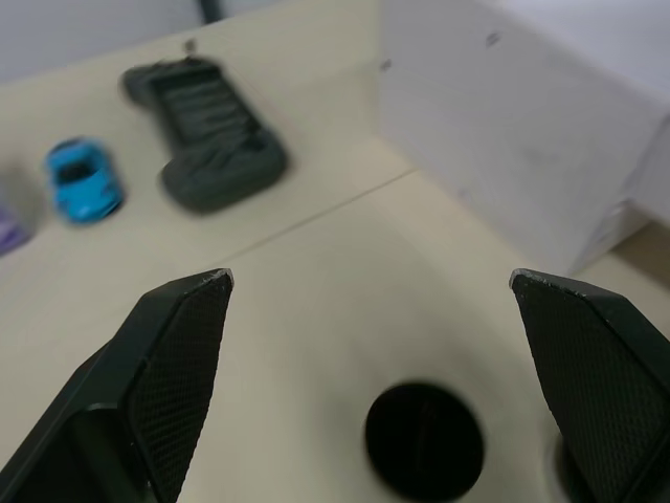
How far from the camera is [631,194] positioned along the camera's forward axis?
0.193m

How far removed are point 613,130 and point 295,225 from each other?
0.191 m

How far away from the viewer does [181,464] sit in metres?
0.069

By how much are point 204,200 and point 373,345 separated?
159 millimetres

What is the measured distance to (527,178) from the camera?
0.231 m

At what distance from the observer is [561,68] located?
0.183 meters

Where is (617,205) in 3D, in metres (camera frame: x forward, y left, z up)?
(0.197, -0.135, 0.021)

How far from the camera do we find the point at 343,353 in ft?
0.727

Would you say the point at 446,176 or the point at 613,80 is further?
the point at 446,176

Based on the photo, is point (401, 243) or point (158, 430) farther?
point (401, 243)

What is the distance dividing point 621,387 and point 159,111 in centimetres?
36.2

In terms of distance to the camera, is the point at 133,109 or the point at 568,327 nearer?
the point at 568,327

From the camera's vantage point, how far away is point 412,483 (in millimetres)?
161

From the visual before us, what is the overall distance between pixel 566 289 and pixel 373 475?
5.53 inches

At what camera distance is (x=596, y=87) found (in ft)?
0.571

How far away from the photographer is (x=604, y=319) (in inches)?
2.70

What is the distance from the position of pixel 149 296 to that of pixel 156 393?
0.020m

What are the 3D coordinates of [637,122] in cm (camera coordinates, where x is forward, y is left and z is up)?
(16.7, -12.3, 5.2)

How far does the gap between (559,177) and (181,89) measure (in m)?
0.321

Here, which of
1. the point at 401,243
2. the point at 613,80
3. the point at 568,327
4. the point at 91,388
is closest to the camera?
the point at 91,388

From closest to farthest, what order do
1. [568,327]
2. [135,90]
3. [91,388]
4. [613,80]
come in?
[91,388]
[568,327]
[613,80]
[135,90]

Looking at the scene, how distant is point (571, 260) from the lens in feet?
0.754

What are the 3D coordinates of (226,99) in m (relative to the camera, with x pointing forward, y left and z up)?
(0.364, 0.097, 0.133)
